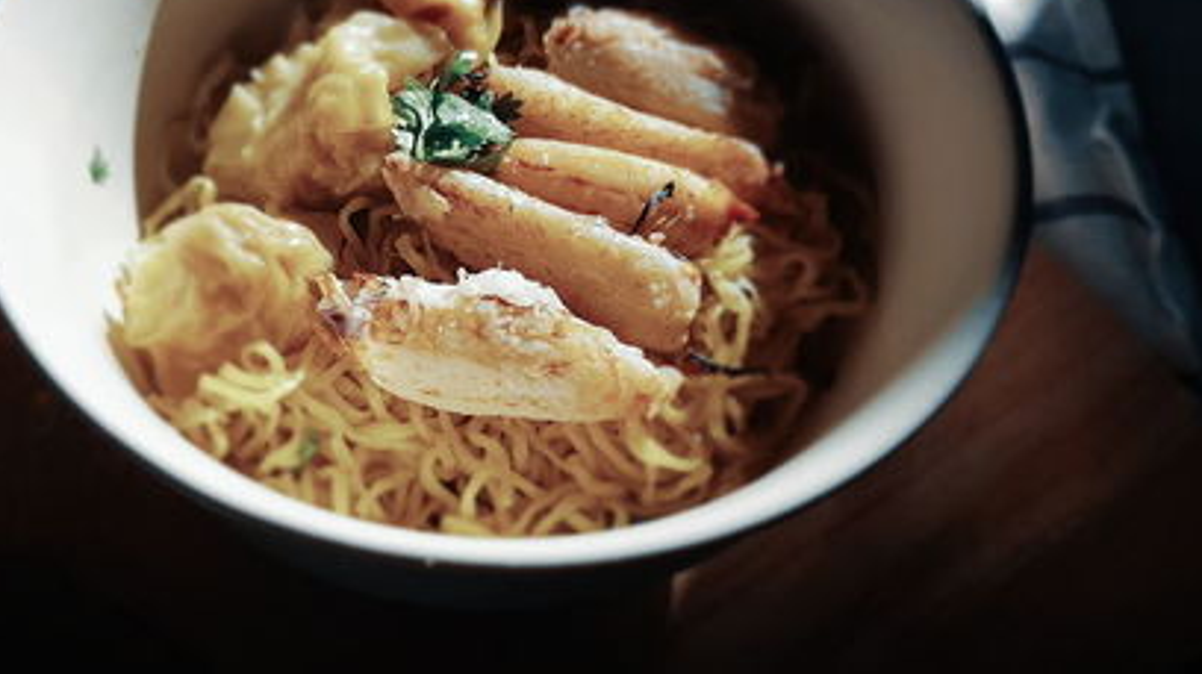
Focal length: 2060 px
**What's the z-distance of the wonton dumpling at pixel (319, 116) from the camera? Answer in inches.**
13.4 in

**What's the z-distance of the green herb garnish at pixel (455, 116) from the camera? Answer in inches.**
13.0 in

**What's the z-distance of the meal in bowl from the camera? Answer in inches.**
12.8 in

**What's the z-distance of pixel (958, 519) from the camera? Answer in inches.**
14.9 in

